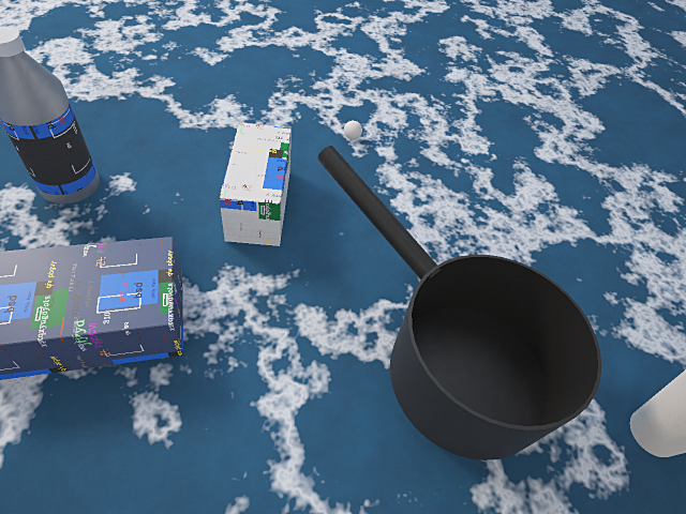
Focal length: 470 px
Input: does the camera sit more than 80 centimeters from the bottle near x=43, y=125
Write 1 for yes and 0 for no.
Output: 0
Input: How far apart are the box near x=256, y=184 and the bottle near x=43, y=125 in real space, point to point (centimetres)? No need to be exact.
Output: 22
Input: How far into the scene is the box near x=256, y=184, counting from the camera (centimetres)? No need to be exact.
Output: 52
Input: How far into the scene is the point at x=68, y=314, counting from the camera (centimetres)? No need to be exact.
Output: 41
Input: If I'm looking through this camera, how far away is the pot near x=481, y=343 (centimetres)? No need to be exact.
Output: 51
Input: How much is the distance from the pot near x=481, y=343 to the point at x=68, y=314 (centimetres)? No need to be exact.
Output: 40
